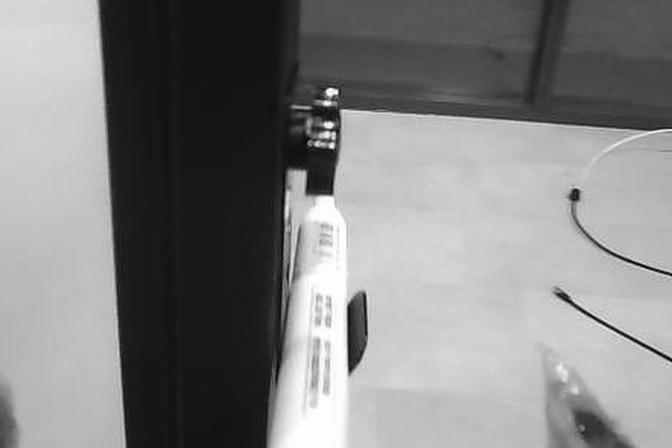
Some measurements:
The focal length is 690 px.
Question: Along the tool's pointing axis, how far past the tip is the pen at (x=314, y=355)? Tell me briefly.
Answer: Something like 4cm.

